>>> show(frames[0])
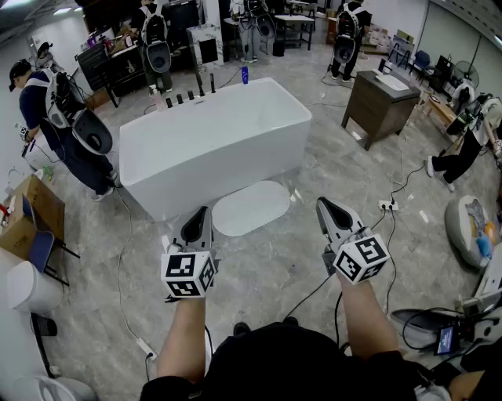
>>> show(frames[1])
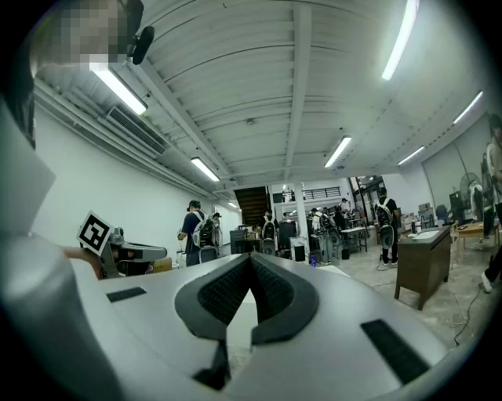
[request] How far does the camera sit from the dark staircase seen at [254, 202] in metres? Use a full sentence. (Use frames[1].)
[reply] Looking through the camera, the dark staircase seen at [254, 202] is about 4.60 m away.
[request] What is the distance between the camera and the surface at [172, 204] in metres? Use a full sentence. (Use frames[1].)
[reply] The picture puts the surface at [172, 204] at a depth of 3.11 m.
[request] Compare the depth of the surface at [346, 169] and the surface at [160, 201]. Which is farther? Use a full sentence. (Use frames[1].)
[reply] As for the surface at [346, 169] and the surface at [160, 201], the farther away is the surface at [346, 169].
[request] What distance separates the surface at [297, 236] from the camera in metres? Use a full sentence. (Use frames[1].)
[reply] Measured from the camera, the surface at [297, 236] is 3.29 m away.
